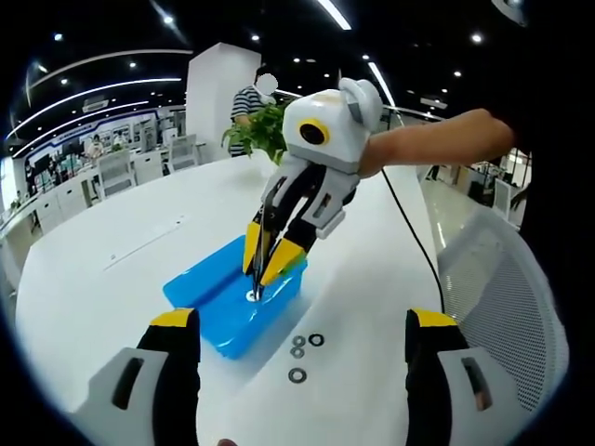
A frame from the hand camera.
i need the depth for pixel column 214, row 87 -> I'd estimate 93.6 inches.
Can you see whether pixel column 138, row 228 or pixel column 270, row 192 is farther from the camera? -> It would be pixel column 138, row 228.
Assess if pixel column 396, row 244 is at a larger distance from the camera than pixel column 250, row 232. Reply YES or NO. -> YES
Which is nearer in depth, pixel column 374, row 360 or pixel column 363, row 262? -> I'd say pixel column 374, row 360.
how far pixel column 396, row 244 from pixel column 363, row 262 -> ~4.6 inches
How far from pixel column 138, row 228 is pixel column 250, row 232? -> About 17.5 inches.
